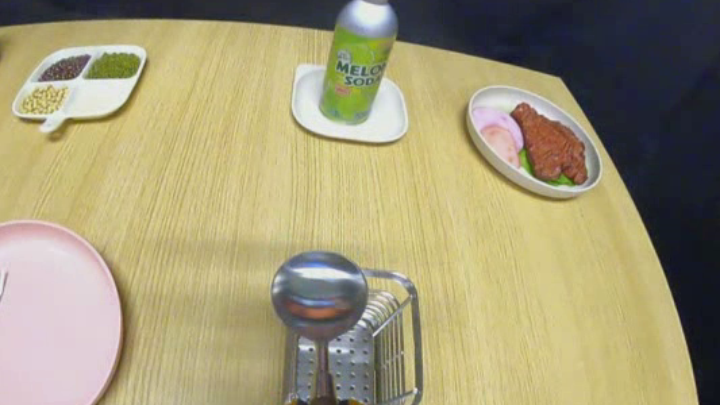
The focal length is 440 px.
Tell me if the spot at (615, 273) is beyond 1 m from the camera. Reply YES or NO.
NO
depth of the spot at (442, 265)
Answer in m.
about 0.387 m
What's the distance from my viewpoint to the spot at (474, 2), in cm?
about 67.2 cm
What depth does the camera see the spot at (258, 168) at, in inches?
about 16.8 in
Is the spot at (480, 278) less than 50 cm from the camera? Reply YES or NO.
YES
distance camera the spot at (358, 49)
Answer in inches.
about 15.5 in
